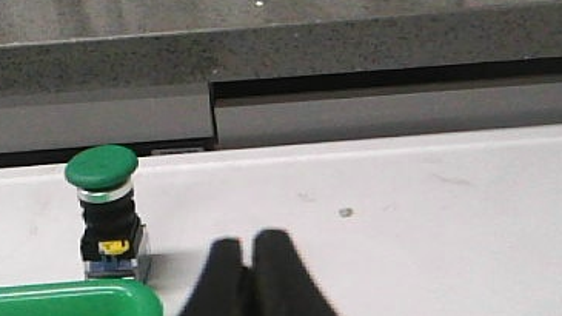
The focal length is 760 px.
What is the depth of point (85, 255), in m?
0.405
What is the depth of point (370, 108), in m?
0.553
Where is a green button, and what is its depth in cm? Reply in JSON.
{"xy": [99, 170], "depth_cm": 39.4}
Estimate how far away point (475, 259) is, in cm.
42.2
